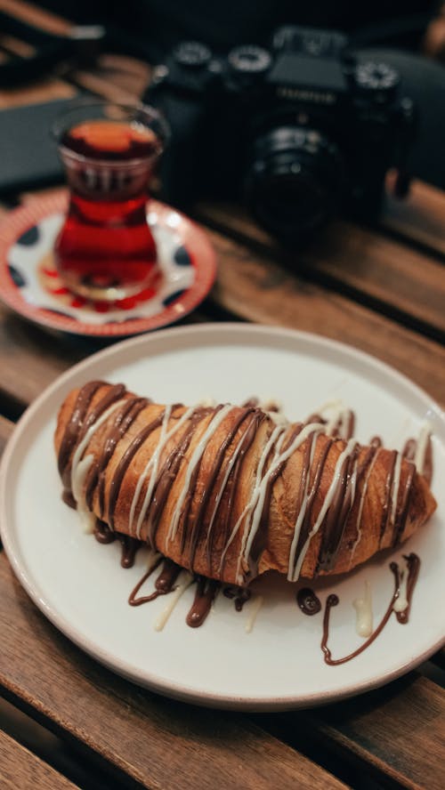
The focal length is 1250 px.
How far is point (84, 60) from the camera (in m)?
0.764
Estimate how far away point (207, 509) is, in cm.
47.2
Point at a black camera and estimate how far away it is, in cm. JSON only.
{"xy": [284, 127], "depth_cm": 63.7}
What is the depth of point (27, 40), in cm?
77.9
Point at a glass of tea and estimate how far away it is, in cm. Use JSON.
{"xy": [108, 197], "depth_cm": 57.9}
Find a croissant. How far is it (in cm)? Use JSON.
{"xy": [233, 485], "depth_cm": 47.3}
